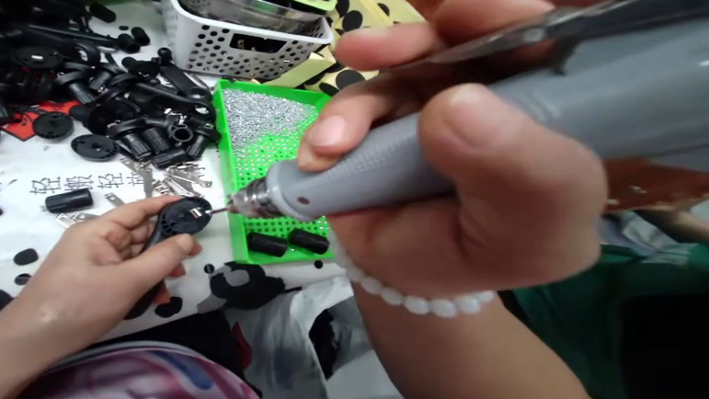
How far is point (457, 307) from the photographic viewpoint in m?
0.138

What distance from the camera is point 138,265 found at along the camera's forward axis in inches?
5.35

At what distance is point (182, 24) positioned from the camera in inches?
7.90

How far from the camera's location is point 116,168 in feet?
0.632

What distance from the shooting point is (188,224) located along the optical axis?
0.180 meters

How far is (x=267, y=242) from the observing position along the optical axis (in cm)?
23.1

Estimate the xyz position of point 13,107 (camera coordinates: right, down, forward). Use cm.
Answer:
(-28.2, -9.5, 14.5)

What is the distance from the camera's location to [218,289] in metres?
0.221

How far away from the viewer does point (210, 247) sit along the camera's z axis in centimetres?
22.8

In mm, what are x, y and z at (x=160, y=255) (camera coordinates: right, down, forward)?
(-104, 46, 147)

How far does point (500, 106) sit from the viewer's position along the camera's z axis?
67mm
